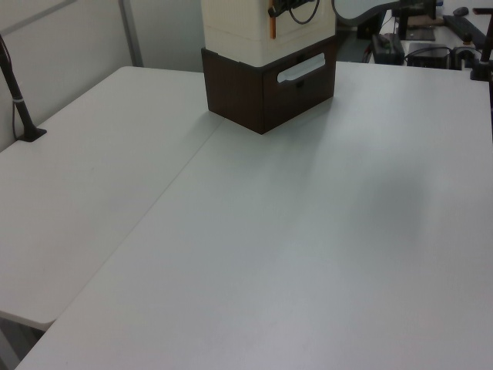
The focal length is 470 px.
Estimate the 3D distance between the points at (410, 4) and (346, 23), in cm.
14.3
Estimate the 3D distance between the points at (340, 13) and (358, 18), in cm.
3.9
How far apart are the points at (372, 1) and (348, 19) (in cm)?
6.2
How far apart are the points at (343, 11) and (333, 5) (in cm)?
2.9
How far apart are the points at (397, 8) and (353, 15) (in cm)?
8.7
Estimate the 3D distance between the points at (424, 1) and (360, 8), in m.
0.12
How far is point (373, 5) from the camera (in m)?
0.96
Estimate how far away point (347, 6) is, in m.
0.98
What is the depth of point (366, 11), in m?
0.97
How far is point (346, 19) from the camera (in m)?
1.00
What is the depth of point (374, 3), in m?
0.95
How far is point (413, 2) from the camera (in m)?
0.92
